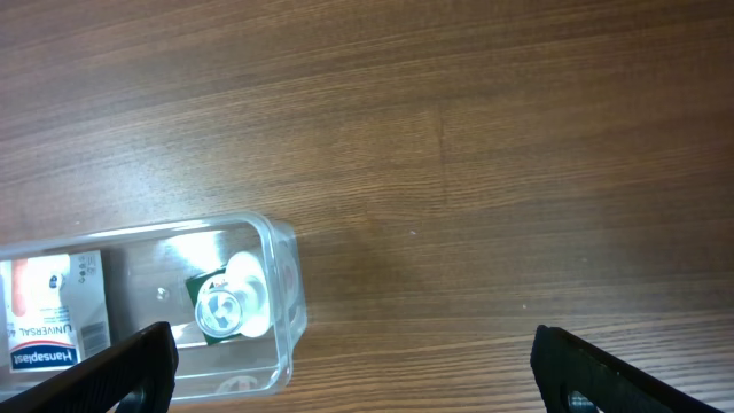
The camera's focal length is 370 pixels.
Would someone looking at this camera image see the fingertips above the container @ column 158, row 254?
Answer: no
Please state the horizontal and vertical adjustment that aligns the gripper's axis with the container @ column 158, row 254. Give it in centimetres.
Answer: left by 20.9 and down by 13.0
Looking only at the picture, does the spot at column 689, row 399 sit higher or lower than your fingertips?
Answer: lower
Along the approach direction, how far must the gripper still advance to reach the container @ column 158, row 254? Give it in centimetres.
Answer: 24.7
